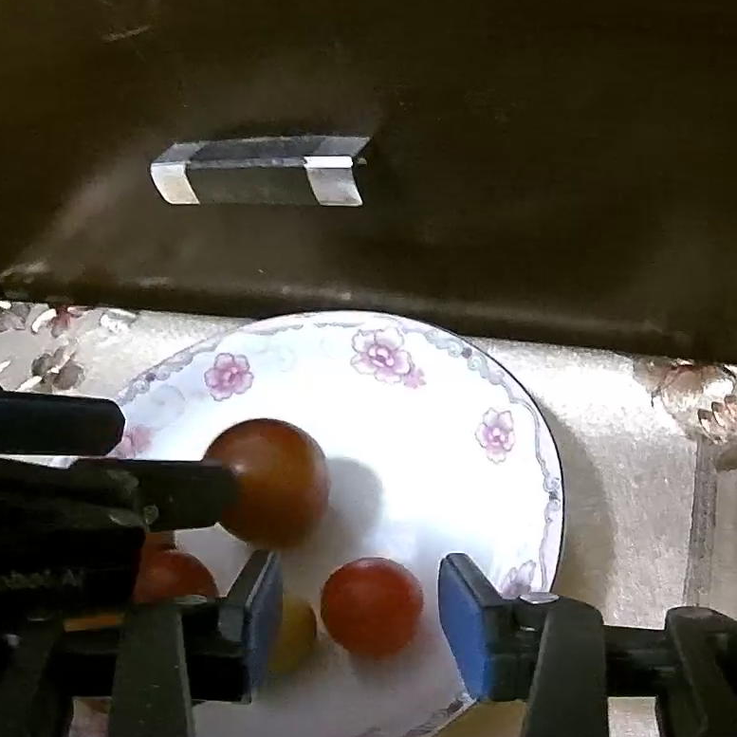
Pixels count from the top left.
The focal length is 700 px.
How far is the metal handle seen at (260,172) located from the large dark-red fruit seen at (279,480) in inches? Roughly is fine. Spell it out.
Four inches.
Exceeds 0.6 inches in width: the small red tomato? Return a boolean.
True
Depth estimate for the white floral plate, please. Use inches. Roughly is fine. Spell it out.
Ten inches.
